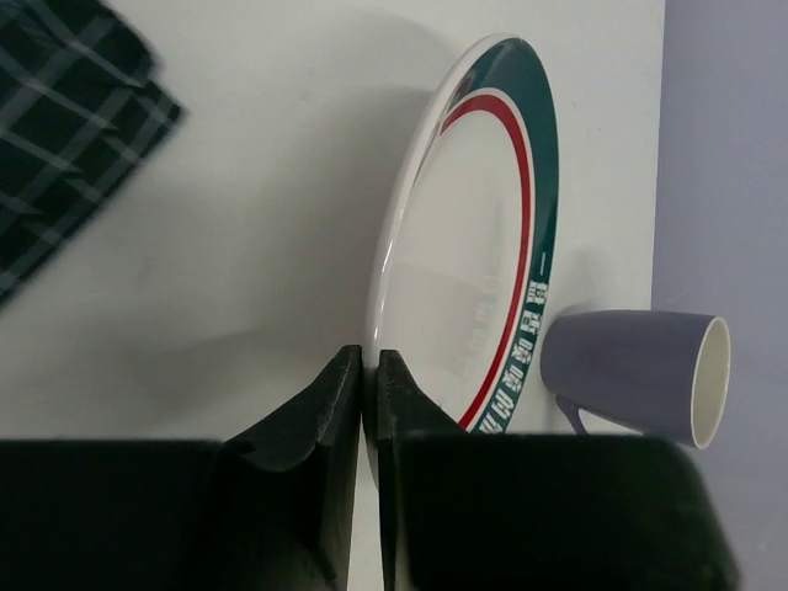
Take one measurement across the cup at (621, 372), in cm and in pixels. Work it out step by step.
True size ~ 12.2 cm
Opposite edges: (541, 364), (728, 384)
Size in the image = sqrt((728 - 541)**2 + (384 - 364)**2) = 188 px
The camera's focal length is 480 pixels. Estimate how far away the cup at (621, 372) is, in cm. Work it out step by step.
Depth = focal length * true size / size in the image = 480 * 12.2 / 188 = 31.1 cm
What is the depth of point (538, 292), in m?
0.281
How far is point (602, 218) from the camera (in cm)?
38.9
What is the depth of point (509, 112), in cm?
20.5
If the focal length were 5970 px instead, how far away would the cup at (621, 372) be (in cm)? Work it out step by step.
Depth = focal length * true size / size in the image = 5970 * 12.2 / 188 = 387.4 cm
